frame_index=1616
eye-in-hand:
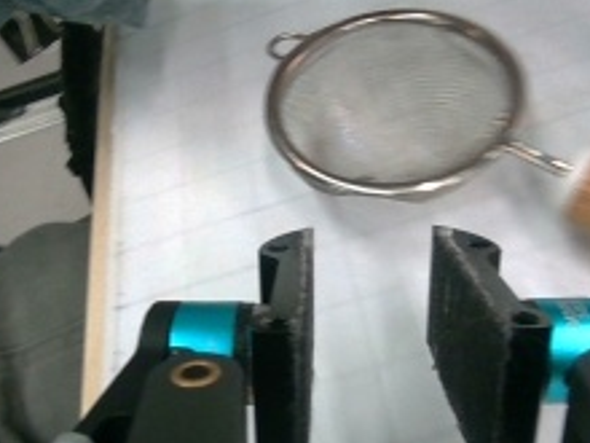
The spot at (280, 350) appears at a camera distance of 2.8 in.
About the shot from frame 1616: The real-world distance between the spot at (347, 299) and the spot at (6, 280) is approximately 8.6 in.
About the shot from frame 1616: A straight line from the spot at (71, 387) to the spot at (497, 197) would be 8.3 in long.
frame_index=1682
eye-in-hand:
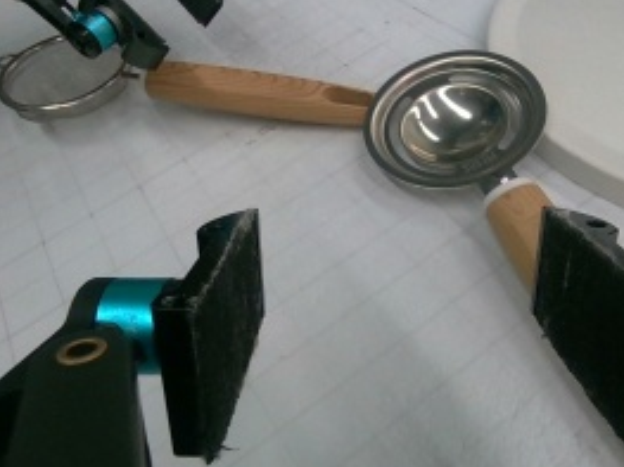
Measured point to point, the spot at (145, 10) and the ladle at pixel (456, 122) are 9.6 in apart.
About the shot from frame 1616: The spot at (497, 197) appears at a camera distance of 6.2 in.
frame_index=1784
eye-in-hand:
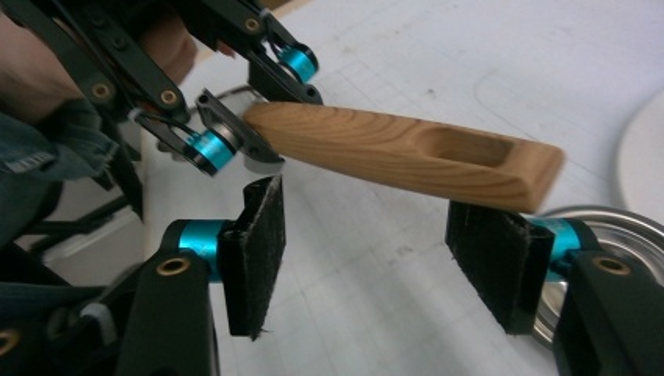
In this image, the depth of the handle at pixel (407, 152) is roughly 3.5 in.
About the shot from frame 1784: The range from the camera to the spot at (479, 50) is 11.5 in.
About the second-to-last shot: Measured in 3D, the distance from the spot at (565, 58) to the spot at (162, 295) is 8.2 in.
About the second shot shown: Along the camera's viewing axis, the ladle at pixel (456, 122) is 8.1 in out.
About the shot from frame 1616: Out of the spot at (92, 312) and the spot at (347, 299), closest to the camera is the spot at (347, 299).
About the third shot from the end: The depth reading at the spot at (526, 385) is 2.7 in.
